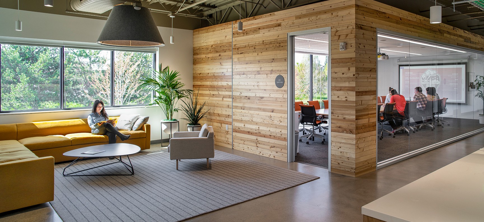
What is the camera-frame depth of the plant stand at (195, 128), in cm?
793.8
